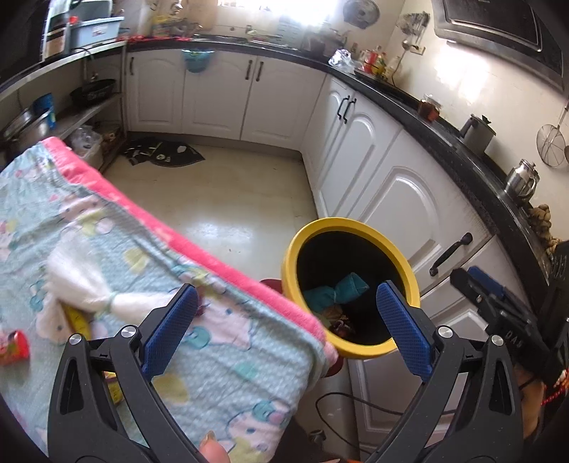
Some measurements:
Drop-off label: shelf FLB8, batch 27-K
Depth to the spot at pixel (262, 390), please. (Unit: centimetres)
16.4 cm.
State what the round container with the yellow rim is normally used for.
It is normally used for holding trash or other discarded items.
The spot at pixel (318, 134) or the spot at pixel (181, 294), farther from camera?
The spot at pixel (318, 134).
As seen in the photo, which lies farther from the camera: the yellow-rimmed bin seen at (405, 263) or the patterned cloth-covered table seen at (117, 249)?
The yellow-rimmed bin.
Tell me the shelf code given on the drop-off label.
FLB8
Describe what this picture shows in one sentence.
A kitchen with white cabinets and a dark countertop is seen from above, with a floral-patterned cloth with a pink edge on the left, a round yellow-rimmed bin near the center, and black gripper parts along the bottom.
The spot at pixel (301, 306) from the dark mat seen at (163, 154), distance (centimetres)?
134.2 cm.
